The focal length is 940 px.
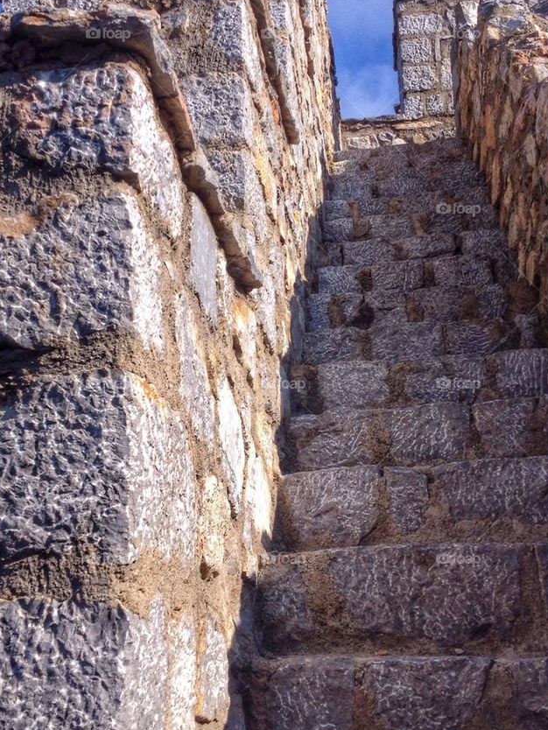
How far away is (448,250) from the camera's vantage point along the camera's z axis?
161 inches

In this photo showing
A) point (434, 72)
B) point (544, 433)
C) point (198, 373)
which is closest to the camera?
point (198, 373)

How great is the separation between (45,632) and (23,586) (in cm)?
7

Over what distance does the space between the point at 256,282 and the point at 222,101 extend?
0.64m

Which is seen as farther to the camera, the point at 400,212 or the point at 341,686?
the point at 400,212

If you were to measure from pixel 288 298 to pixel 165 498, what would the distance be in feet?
6.53

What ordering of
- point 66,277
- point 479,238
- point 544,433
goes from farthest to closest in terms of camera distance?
point 479,238
point 544,433
point 66,277

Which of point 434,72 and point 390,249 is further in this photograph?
point 434,72

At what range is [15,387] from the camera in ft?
4.27

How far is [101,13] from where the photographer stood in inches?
56.7

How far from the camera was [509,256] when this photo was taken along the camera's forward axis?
13.0 ft

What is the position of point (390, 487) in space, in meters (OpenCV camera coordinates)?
(0.32, 0.33, 2.55)

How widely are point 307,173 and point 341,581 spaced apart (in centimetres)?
251

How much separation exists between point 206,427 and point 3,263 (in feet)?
1.88

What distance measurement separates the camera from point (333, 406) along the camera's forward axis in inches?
122

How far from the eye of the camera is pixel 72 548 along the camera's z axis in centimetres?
122

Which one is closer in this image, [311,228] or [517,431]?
[517,431]

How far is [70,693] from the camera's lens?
3.86ft

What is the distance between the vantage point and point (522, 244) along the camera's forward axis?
3742 mm

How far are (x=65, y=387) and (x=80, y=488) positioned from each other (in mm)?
143

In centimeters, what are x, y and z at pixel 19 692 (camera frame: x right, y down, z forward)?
(-32, 41, 118)

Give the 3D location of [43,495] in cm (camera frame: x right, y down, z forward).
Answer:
(-30, 17, 125)

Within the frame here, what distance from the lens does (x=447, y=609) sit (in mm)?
2143
